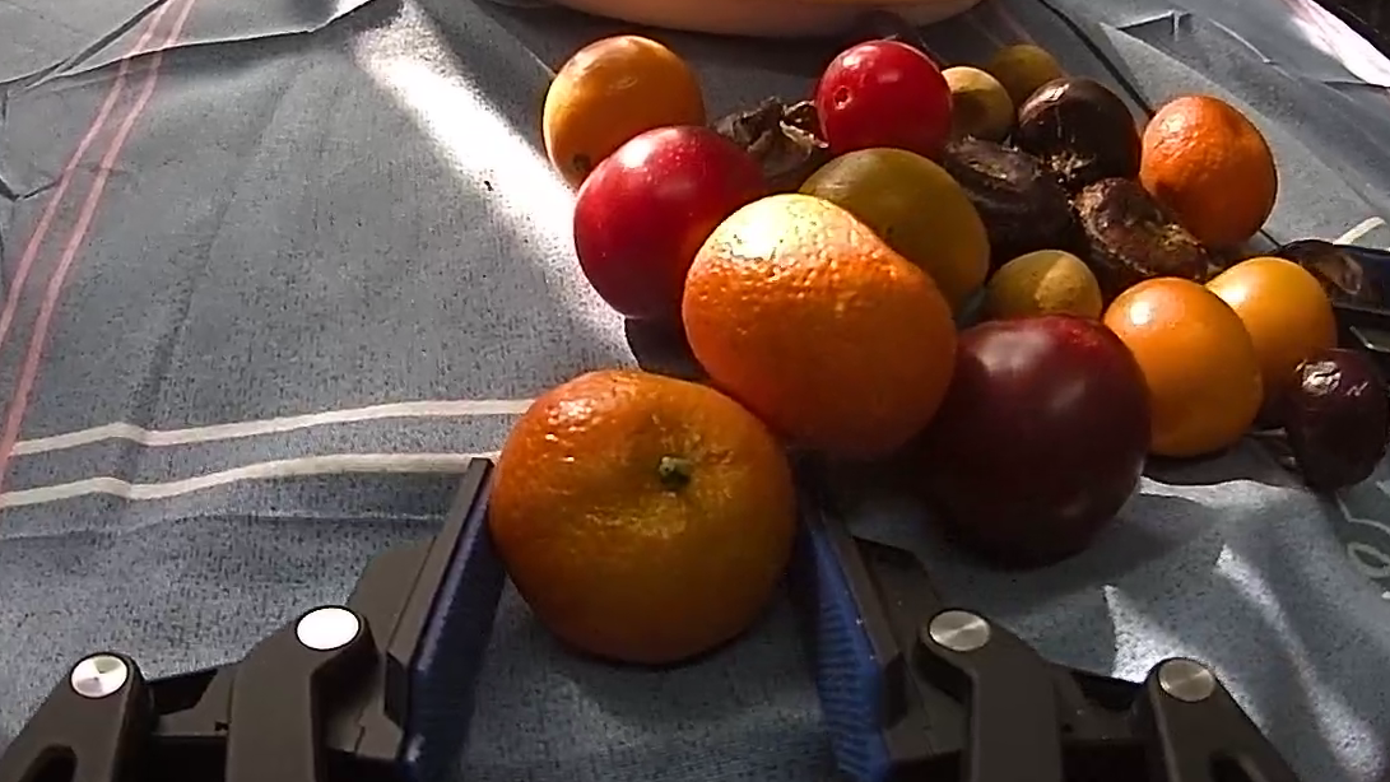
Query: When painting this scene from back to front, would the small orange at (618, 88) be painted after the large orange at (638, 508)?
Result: no
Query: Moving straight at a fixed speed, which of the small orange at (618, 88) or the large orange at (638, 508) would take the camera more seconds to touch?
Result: the small orange
